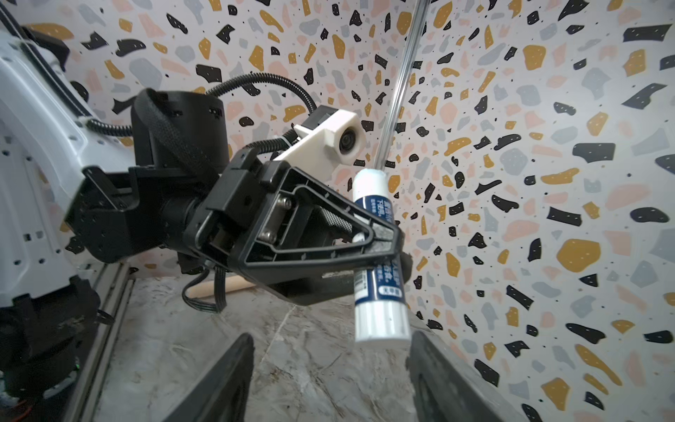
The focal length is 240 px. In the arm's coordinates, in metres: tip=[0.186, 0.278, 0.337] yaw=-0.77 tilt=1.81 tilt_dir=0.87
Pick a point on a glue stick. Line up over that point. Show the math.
Glue stick: pixel (382, 321)
Where the gripper would land: below the picture
Error right in the picture ≈ 0.021 m
Error up in the picture ≈ 0.008 m
Picture right, in the arm's axes = (cos(yaw), sin(yaw)) = (cos(-0.77), sin(-0.77)) = (0.718, -0.696)
Picture up, in the arm's axes = (-sin(yaw), cos(yaw)) = (0.696, 0.718)
Move = error right × picture right + error up × picture up = 0.021 × (0.718, -0.696) + 0.008 × (0.696, 0.718) = (0.021, -0.009) m
Target = tip + move = (0.186, 0.278) + (0.021, -0.009) = (0.207, 0.269) m
Distance to move = √(0.021² + (-0.009)²) = 0.023 m
Lined up before the move (within 0.02 m)? 0.023 ≥ 0.02, so no
